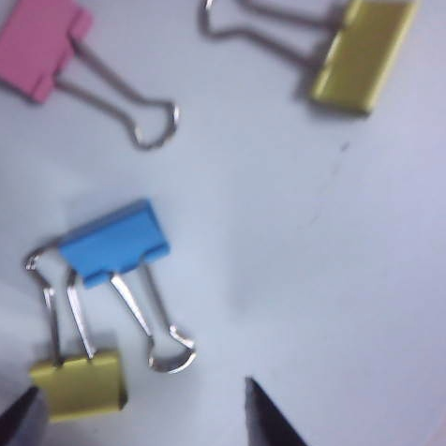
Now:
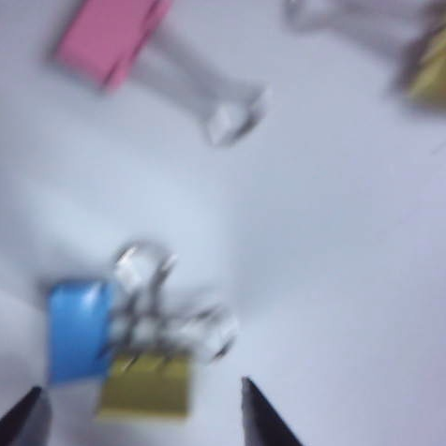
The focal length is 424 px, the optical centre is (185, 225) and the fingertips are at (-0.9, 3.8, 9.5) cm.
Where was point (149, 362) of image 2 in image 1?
[78, 359]
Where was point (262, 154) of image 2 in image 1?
[184, 158]
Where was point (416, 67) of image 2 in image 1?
[314, 76]
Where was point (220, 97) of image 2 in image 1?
[141, 108]
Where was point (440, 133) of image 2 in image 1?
[340, 137]
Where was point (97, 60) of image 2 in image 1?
[21, 78]
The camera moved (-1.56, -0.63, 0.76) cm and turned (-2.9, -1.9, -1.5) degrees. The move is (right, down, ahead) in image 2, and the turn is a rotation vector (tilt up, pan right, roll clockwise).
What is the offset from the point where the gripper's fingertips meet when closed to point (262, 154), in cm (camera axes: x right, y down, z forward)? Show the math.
In image 1: (184, 158)
Lens distortion: small
Without the rotation = (184, 158) rotated by (2.9, 1.9, 1.5) degrees = (200, 136)
Parallax in x = 200 - 262 = -62 px
Pixels from centre = 200 - 185 = 15 px
Depth = (focal length * move right - pixels from centre * move ahead) / parallax = (424 * (-1.56) - 15 * 0.76) / (-62) = (-661.44 - 11.4) / (-62) = -672.84 / (-62) = 10.9 cm
Right of the camera = (x - centre x) * depth / focal length = (262 - 185) * 10.9 / 424 = 2.0 cm
Down from the camera = (y - centre y) * depth / focal length = (154 - 225) * 10.9 / 424 = -1.8 cm
Offset = (right, down, depth) - fingertips = (2.0, -1.8, 10.9) - (-0.9, 3.8, 9.5) = (2.9, -5.6, 1.4) cm
Would closing now pinch that exact spot? no
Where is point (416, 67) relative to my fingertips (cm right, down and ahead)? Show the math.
In image 1: (314, 76)
Lens distortion: small
Without the rotation = (314, 76) rotated by (2.9, 1.9, 1.5) degrees = (336, 53)
Parallax in x = 336 - 416 = -80 px
Pixels from centre = 336 - 185 = 151 px
Depth = (focal length * move right - pixels from centre * move ahead) / parallax = (424 * (-1.56) - 151 * 0.76) / (-80) = (-661.44 - 114.76) / (-80) = -776.2 / (-80) = 9.7 cm
Right of the camera = (x - centre x) * depth / focal length = (416 - 185) * 9.7 / 424 = 5.3 cm
Down from the camera = (y - centre y) * depth / focal length = (67 - 225) * 9.7 / 424 = -3.6 cm
Offset = (right, down, depth) - fingertips = (5.3, -3.6, 9.7) - (-0.9, 3.8, 9.5) = (6.2, -7.4, 0.2) cm
Would closing now pinch that exact spot? no
